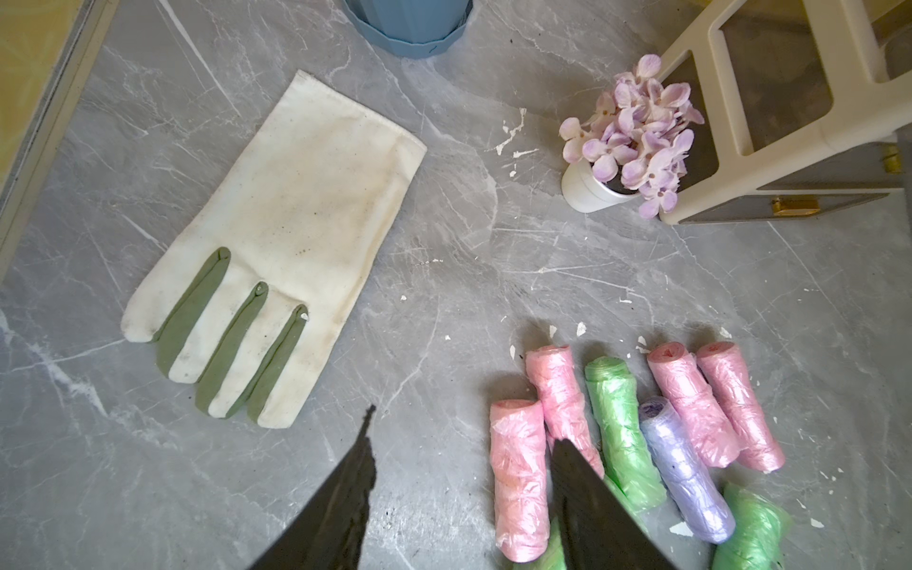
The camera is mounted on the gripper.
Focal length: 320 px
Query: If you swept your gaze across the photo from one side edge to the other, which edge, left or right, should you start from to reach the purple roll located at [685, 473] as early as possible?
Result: Right
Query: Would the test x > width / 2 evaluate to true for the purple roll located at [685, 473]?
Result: Yes
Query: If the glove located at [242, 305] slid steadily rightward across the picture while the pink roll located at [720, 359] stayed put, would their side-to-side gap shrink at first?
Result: Yes
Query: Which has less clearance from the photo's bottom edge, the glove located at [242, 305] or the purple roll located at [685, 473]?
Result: The purple roll
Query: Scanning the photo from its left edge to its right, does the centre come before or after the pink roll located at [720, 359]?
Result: Before
